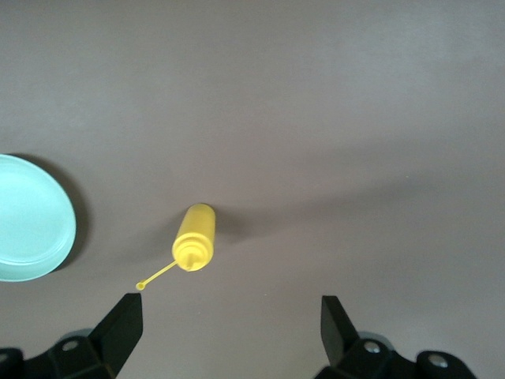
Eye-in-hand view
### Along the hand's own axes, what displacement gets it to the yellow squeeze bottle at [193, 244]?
It's 5.8 cm left, 2.4 cm down and 18.9 cm forward.

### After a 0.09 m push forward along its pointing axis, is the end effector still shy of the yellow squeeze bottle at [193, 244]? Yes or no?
yes

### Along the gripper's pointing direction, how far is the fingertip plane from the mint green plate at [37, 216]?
31.0 cm forward.

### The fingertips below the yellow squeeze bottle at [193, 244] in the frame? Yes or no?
Yes.

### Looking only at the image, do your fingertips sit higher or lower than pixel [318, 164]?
In the image, the fingertips appear lower than pixel [318, 164].

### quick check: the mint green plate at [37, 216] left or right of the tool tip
Left.

